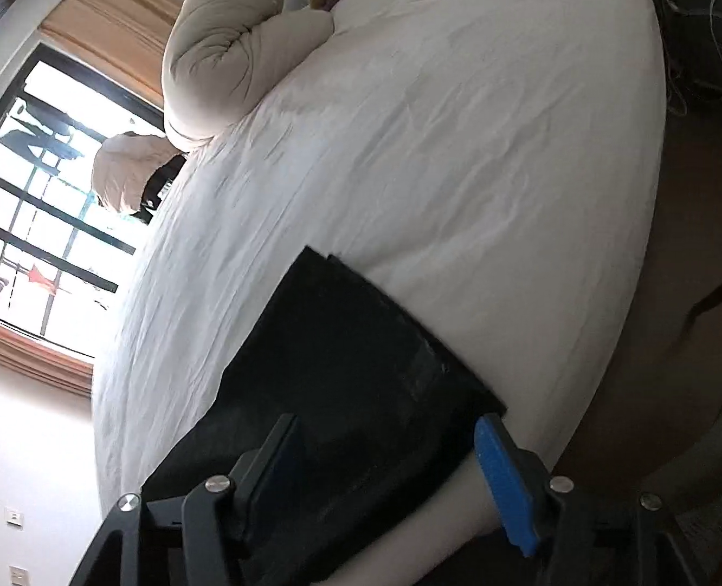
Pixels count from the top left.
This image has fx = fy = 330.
viewer distance to point 523,251 (inches) = 5.5
point 588,103 distance from point 438,51 (inches) = 7.3
larger camera distance point 144,149 or point 590,222 = point 144,149
point 590,222 distance from point 337,559 (inches) = 7.8
real distance point 523,251 to point 144,149 (inches) = 90.7
point 158,150 camera range (inches) = 68.5
how much farther point 438,51 is than point 588,103 (inches) = 4.8
